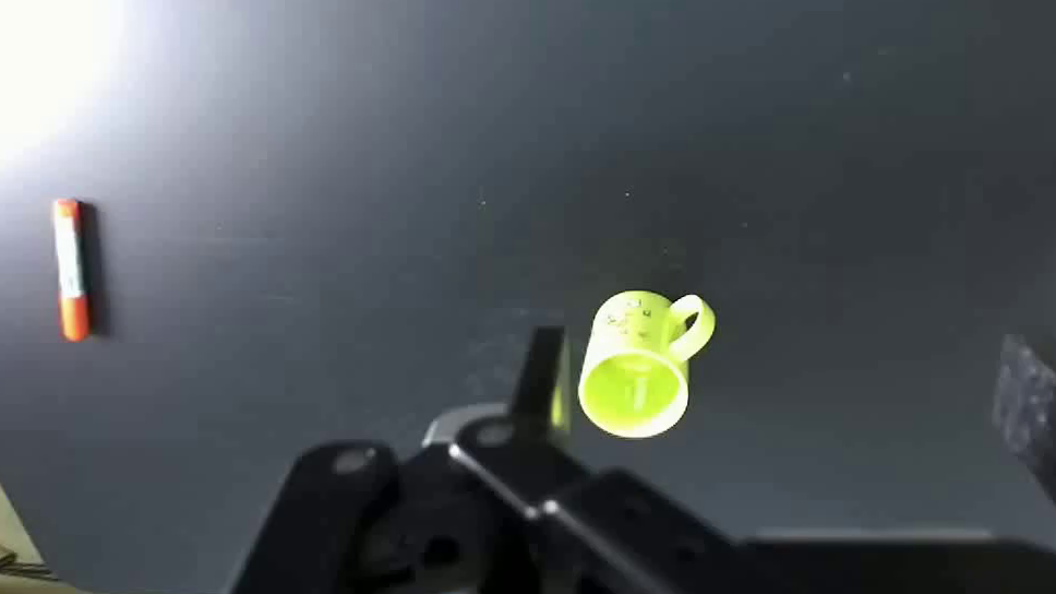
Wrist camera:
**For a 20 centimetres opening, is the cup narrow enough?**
Yes

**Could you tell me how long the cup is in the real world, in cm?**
12.5 centimetres

